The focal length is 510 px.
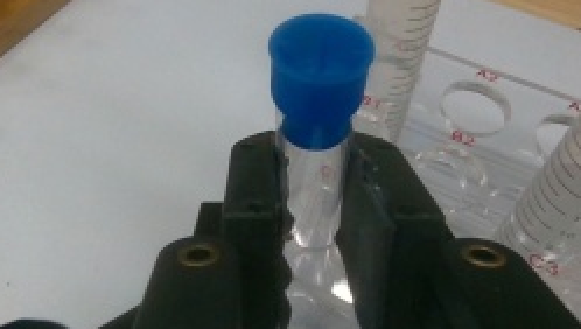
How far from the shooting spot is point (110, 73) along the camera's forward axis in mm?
232

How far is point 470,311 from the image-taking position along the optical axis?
0.202ft

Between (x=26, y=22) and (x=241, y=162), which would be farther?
(x=26, y=22)

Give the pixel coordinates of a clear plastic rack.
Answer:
(491, 120)

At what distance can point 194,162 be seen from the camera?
0.676 ft

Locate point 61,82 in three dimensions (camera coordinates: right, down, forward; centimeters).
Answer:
(-10.6, -3.8, 22.7)

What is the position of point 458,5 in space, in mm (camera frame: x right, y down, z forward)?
(86, -82, 264)

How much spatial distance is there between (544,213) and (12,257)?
17.2 cm

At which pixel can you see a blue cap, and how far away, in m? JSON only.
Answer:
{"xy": [320, 80], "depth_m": 0.065}

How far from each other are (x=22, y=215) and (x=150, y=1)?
0.131 meters

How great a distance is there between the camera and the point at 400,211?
0.254ft

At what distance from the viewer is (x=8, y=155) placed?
205 millimetres

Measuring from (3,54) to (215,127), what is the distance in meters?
0.115

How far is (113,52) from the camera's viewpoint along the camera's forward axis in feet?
0.785

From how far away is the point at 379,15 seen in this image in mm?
119

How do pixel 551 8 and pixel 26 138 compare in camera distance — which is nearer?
pixel 26 138

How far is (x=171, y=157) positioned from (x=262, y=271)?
0.139 metres

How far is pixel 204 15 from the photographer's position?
0.256 metres
